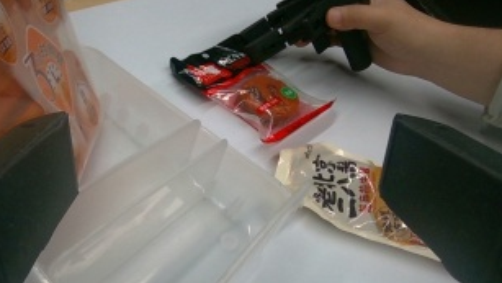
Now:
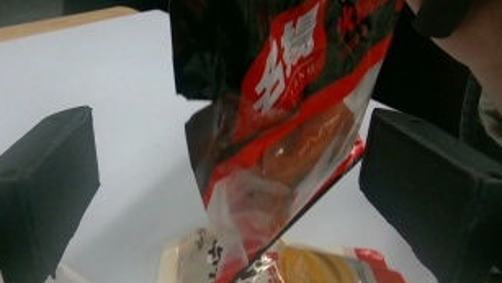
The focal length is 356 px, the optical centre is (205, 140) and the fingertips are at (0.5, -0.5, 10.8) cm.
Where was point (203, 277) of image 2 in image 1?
[308, 177]
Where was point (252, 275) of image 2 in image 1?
[346, 182]
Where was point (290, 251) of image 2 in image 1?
[377, 169]
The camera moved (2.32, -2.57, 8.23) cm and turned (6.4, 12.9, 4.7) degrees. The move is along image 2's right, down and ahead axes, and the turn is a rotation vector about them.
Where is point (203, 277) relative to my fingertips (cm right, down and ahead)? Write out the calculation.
Match in image 1: (308, 177)
Lens distortion: small
With the camera's turn undone = (308, 177) rotated by (-6.4, -12.9, -4.7) degrees = (230, 210)
Disparity in y = 210 - 277 = -67 px
Pixels from centre = 210 - 140 = 70 px
Depth = (focal length × move down - pixels from centre × move ahead) / disparity = (356 × (-2.57) - 70 × 8.23) / (-67) = (-914.92 - 576.1) / (-67) = -1491.02 / (-67) = 22.3 cm
Right of the camera = (x - centre x) × depth / focal length = (203 - 205) × 22.3 / 356 = -0.1 cm
Down from the camera = (y - centre y) × depth / focal length = (277 - 140) × 22.3 / 356 = 8.6 cm
Offset = (right, down, depth) - fingertips = (-0.1, 8.6, 22.3) - (0.5, -0.5, 10.8) = (-0.6, 9.1, 11.5) cm
Would the fingertips close on that exact spot? no
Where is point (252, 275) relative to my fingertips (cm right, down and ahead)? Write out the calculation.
Match in image 1: (346, 182)
Lens distortion: small
With the camera's turn undone = (346, 182) rotated by (-6.4, -12.9, -4.7) degrees = (265, 211)
Disparity in y = 211 - 275 = -64 px
Pixels from centre = 211 - 140 = 71 px
Depth = (focal length × move down - pixels from centre × move ahead) / disparity = (356 × (-2.57) - 71 × 8.23) / (-64) = (-914.92 - 584.33) / (-64) = -1499.25 / (-64) = 23.4 cm
Right of the camera = (x - centre x) × depth / focal length = (252 - 205) × 23.4 / 356 = 3.1 cm
Down from the camera = (y - centre y) × depth / focal length = (275 - 140) × 23.4 / 356 = 8.9 cm
Offset = (right, down, depth) - fingertips = (3.1, 8.9, 23.4) - (0.5, -0.5, 10.8) = (2.6, 9.4, 12.6) cm
Would the fingertips close on that exact spot? no
